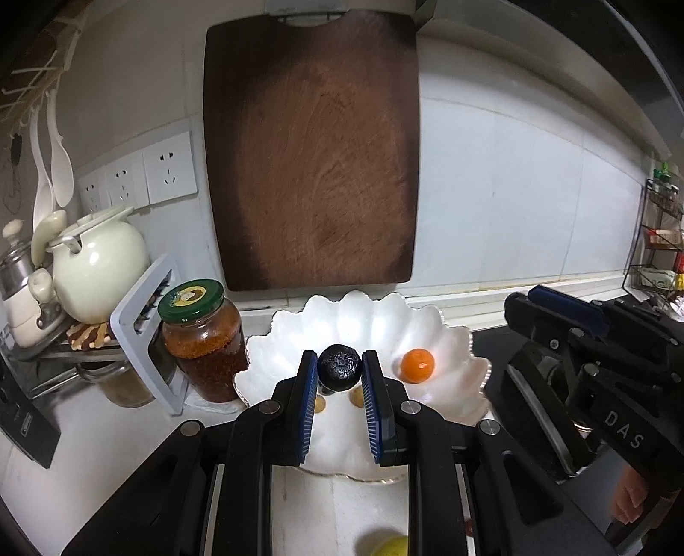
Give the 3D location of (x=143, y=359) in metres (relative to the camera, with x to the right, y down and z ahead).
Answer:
(-0.210, 0.074, 0.219)

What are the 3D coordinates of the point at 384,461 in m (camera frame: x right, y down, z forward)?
(0.013, 0.048, 0.062)

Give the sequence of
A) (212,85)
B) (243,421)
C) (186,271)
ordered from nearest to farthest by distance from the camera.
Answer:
(243,421)
(212,85)
(186,271)

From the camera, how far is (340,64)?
22.4 centimetres

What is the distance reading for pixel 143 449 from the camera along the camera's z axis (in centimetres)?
22.0

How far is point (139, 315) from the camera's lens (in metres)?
0.244

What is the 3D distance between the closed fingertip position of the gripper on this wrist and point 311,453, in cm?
15.9

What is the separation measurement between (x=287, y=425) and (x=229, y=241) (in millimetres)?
303

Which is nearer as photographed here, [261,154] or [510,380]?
[261,154]

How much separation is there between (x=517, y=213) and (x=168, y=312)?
52.9cm

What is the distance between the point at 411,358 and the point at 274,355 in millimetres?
174

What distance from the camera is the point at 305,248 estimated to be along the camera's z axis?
338 mm

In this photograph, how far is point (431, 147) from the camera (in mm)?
309

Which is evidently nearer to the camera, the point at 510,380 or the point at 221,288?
the point at 221,288

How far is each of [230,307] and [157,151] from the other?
0.251m

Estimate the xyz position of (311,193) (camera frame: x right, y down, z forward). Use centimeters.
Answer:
(-3.4, -11.8, 30.4)

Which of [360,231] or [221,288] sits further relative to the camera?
[360,231]

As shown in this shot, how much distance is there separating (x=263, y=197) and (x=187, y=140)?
143 millimetres

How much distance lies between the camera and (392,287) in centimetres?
41.8

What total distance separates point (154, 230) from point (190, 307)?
7.59 inches

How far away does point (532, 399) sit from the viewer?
25.2 centimetres

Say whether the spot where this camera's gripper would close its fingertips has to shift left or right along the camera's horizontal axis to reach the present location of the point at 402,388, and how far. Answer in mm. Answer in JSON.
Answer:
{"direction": "right", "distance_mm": 24}

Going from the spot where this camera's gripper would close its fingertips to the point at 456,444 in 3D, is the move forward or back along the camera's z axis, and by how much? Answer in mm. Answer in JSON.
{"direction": "back", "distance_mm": 70}

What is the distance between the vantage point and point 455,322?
0.432 meters

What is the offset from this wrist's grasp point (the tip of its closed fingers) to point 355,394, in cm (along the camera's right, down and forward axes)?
(2.0, 8.6, 16.1)

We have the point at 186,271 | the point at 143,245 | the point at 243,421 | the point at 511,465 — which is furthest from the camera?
the point at 186,271

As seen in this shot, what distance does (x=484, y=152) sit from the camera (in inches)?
12.28
